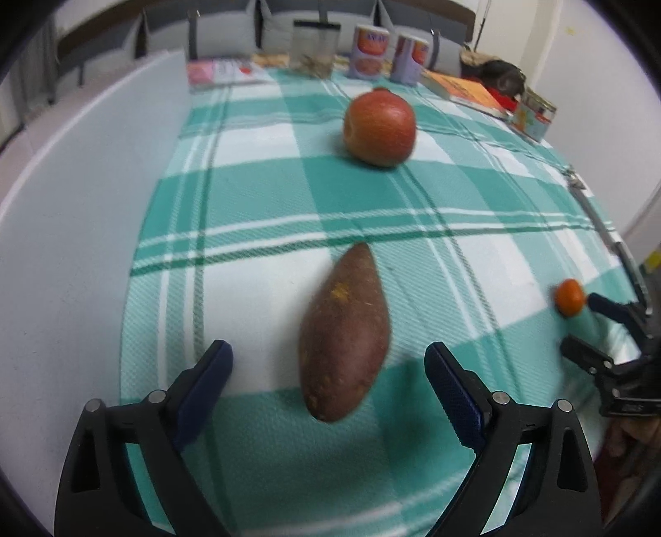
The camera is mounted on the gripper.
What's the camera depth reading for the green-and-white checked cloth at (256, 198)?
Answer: About 171 millimeters
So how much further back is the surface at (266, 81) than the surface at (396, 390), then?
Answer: About 210 millimeters
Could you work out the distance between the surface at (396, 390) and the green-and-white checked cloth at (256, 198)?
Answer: About 151 millimeters
